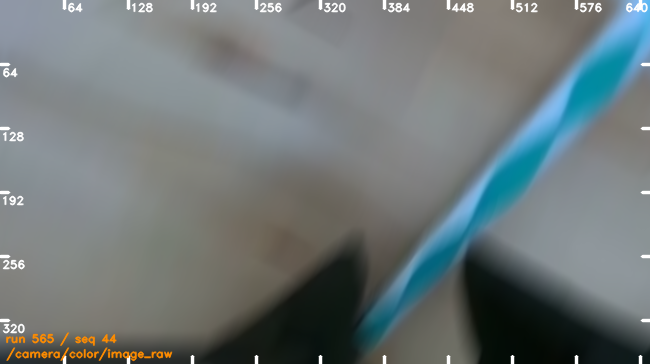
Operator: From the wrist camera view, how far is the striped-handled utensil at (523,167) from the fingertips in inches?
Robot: about 1.4 inches
